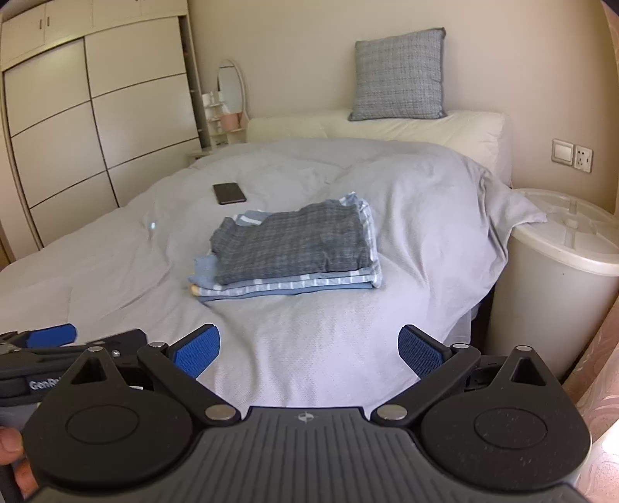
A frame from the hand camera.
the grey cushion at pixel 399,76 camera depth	34.8 inches
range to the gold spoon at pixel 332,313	no gold spoon in this image
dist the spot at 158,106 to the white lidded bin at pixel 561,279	106.3 inches
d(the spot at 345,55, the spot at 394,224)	43.2 inches
